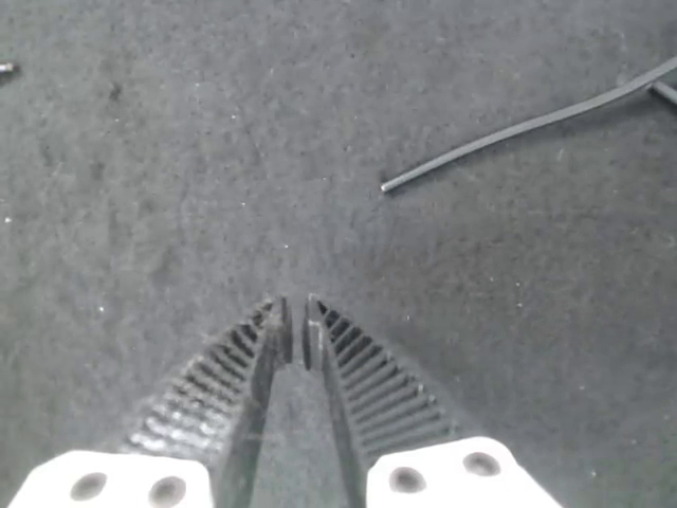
Compute the depth of the surface at (560,291) in camera coordinates. In inches, please. Just the number.
5.2
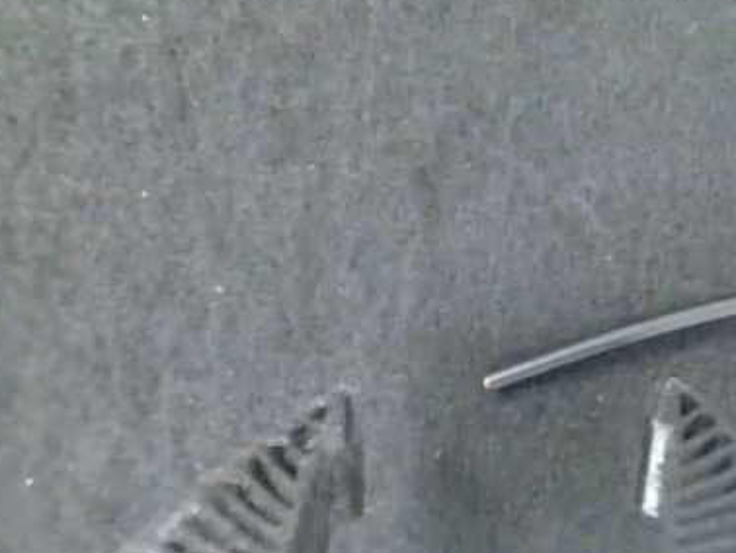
Compute the depth of the surface at (428,460) in camera coordinates. In inches, please. Just the number.
5.3
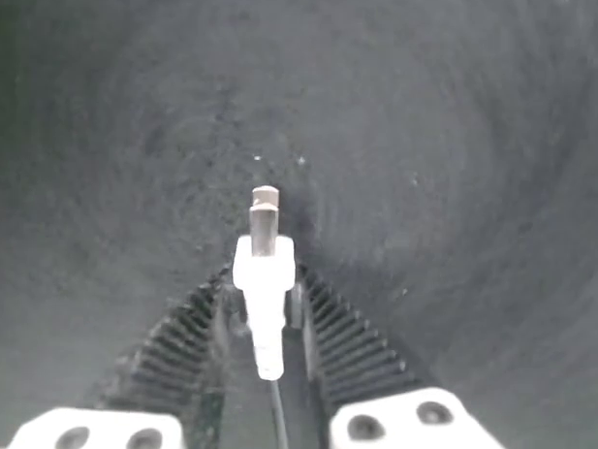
Compute the depth of the surface at (39,31) in camera coordinates. In inches, please. Just the number.
3.7
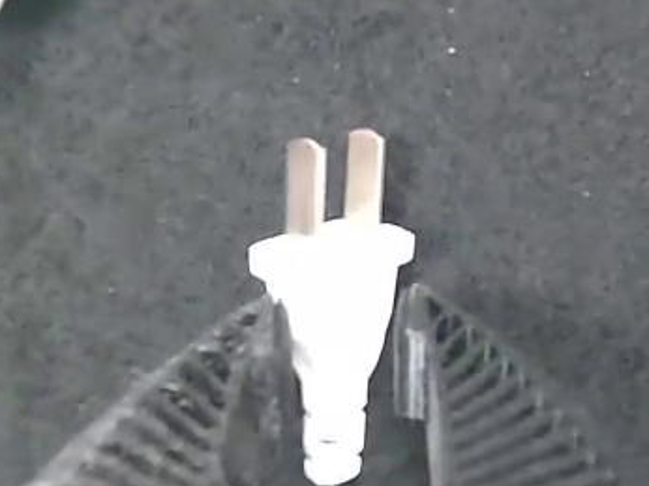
Compute the depth of the surface at (561,432) in camera coordinates. In inches, please. Just the number.
3.8
